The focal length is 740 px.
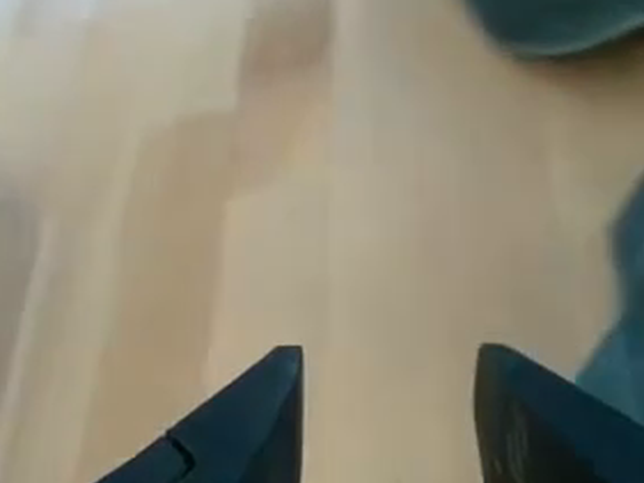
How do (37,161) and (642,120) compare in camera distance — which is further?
(37,161)

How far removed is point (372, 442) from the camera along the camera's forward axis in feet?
0.86

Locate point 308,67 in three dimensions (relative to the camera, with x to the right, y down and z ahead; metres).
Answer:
(-0.007, -0.086, 0.368)

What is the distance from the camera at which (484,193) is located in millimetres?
309

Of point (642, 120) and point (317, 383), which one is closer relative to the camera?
point (317, 383)

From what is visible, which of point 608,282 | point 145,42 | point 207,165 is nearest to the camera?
point 608,282

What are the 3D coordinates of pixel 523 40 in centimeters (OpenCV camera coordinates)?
(9.0, -9.0, 33.3)

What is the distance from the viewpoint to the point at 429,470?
254 mm

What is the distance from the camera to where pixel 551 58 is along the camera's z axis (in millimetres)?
339

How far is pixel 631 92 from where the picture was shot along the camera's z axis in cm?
32.0

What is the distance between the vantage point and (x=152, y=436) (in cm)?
28.2

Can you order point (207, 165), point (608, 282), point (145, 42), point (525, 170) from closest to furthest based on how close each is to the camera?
point (608, 282)
point (525, 170)
point (207, 165)
point (145, 42)

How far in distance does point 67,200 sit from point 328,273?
0.453 feet

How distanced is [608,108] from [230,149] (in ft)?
0.56

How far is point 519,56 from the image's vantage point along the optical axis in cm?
34.3

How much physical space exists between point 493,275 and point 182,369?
0.13m

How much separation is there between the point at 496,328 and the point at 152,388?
135 millimetres

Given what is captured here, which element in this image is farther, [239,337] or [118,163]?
[118,163]

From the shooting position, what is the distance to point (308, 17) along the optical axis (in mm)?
387

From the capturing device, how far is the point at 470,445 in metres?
0.26

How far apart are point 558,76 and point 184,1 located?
0.683 feet

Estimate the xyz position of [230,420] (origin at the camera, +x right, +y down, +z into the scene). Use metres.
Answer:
(-0.010, 0.019, 0.079)

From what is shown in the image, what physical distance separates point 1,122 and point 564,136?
0.28 m
